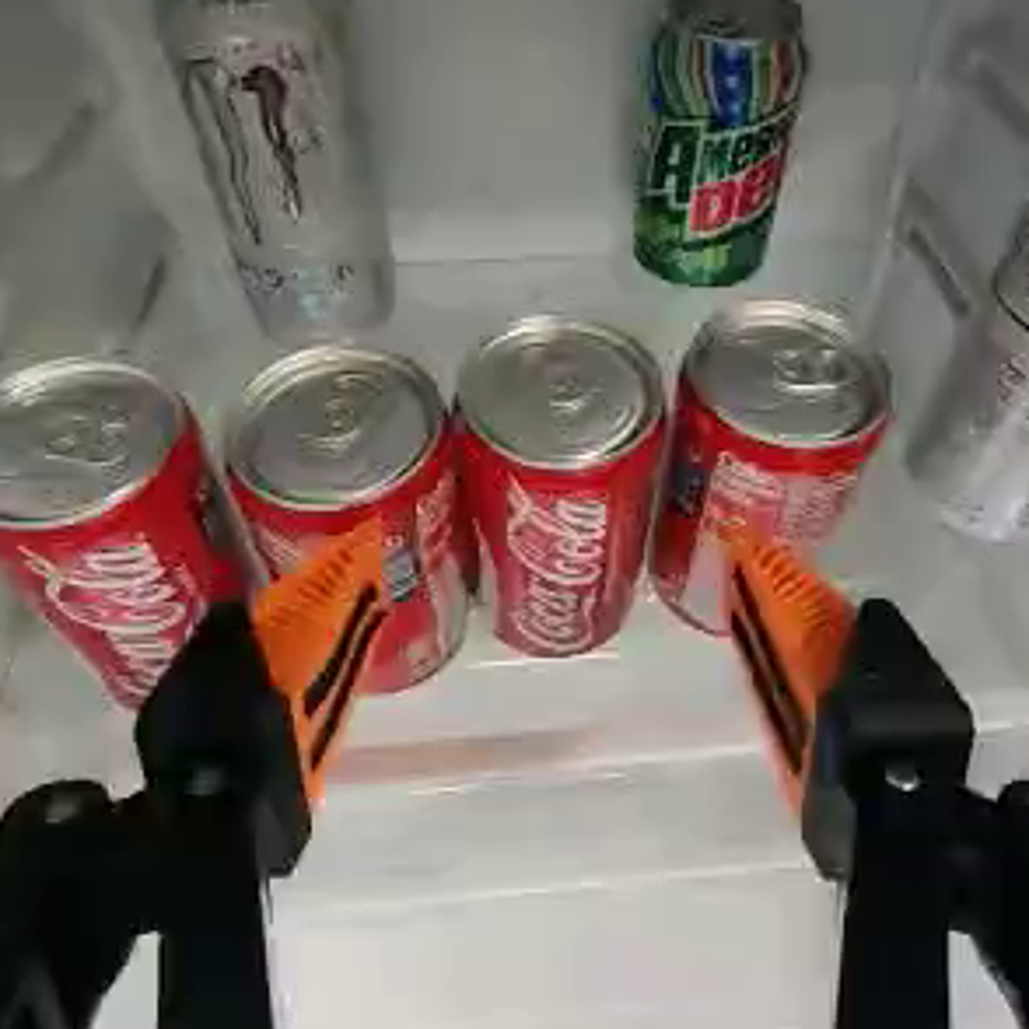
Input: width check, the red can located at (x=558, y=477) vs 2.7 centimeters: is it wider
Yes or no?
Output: Yes.
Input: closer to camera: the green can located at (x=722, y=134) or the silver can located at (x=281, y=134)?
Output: The silver can.
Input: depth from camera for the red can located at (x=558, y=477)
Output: 20.8 centimeters.
